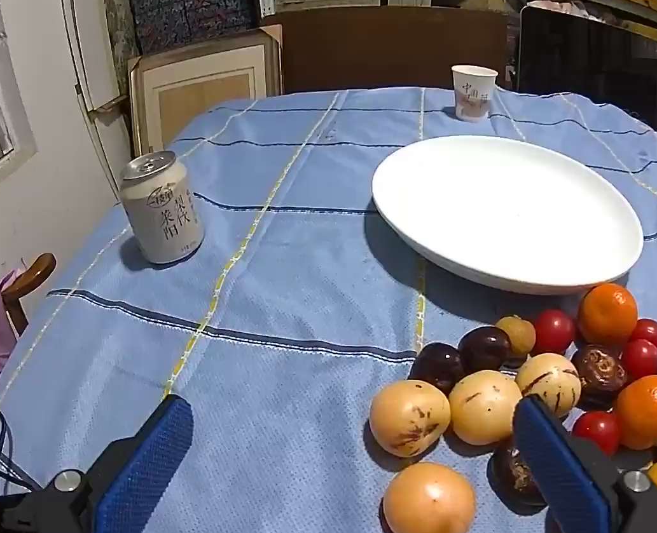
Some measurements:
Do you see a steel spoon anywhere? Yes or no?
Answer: no
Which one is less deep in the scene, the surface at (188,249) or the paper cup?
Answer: surface at (188,249)
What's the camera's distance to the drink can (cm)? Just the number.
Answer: 30.6
